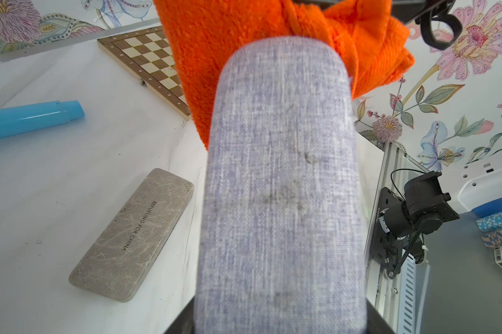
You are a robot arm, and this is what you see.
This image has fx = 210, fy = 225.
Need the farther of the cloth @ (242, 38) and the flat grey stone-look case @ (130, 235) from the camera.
flat grey stone-look case

